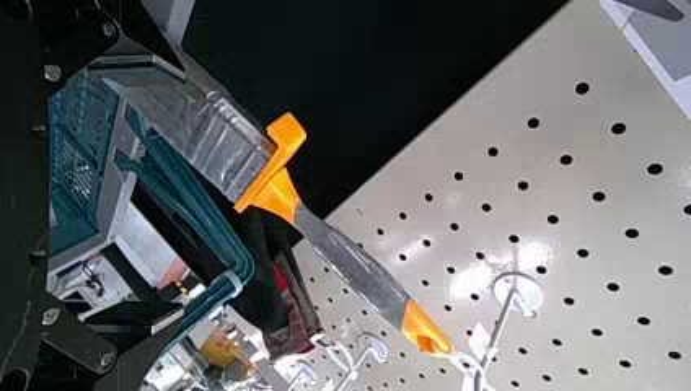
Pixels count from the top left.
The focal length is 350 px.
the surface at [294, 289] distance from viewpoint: 31.9cm
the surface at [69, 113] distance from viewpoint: 24.2cm
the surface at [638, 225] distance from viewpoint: 20.3cm
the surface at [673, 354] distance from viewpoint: 22.4cm
